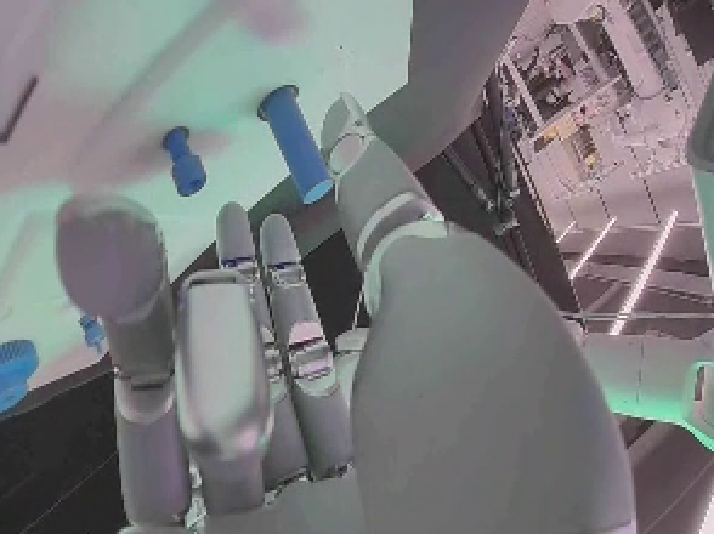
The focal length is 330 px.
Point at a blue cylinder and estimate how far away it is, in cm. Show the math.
Pixel: (280, 110)
Endpoints: (273, 93), (324, 195)
Span in pixels = sqrt((324 - 273)^2 + (195 - 93)^2) = 114 px
Actual span ≈ 4.7 cm
Depth = focal length * actual span / span in pixels = 330 * 4.7 / 114 = 13.6 cm
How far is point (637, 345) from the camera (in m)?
0.35
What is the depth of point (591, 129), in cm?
271.9
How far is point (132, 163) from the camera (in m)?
0.11
